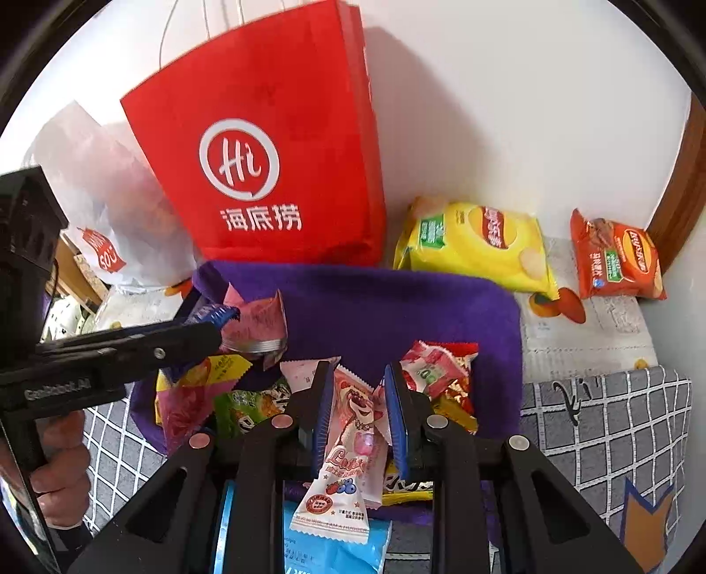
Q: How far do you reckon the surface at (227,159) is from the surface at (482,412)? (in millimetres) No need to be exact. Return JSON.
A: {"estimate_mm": 293}
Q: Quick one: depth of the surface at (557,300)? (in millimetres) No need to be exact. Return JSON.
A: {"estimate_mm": 254}
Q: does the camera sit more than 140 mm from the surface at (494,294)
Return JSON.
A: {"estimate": true}
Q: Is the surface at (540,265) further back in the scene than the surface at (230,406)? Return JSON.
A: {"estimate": true}
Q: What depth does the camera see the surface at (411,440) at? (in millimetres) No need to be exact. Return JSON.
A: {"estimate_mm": 73}
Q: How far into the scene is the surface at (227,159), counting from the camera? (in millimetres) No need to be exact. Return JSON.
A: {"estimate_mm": 195}
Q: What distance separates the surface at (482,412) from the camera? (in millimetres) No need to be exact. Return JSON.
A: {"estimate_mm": 177}
